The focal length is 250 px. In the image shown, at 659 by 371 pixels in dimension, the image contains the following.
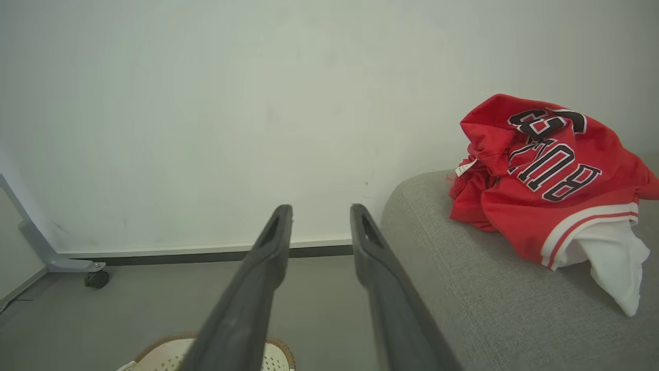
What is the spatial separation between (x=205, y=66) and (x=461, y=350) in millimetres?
711

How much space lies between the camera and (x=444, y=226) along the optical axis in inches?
14.69

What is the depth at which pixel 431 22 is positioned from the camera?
514mm

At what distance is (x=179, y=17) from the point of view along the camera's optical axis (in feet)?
1.69

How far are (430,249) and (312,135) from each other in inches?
16.41

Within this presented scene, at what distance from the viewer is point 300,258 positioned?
833 mm

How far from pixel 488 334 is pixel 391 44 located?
0.57 meters

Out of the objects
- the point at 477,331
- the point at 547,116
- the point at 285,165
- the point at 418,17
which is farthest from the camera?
the point at 285,165

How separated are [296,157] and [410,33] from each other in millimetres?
387

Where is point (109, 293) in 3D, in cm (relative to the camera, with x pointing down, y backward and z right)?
(27.8, -75.4, -70.2)

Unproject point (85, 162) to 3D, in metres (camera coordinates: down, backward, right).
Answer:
(-0.126, -0.680, -0.706)

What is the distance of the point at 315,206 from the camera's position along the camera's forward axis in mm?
740

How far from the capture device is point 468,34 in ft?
1.71

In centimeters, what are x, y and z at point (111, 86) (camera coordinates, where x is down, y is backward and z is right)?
(-29.7, -58.4, -54.2)

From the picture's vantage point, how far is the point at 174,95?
1.952 feet

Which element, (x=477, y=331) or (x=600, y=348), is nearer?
(x=600, y=348)

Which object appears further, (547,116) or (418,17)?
(418,17)

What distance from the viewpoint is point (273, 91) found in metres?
0.59

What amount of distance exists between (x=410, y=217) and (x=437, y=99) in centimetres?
33.6

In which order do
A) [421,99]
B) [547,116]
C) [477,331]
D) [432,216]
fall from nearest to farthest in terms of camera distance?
[477,331], [547,116], [432,216], [421,99]

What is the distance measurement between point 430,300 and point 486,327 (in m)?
0.08

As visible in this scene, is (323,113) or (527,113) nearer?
(527,113)

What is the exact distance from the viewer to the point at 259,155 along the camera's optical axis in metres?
0.67
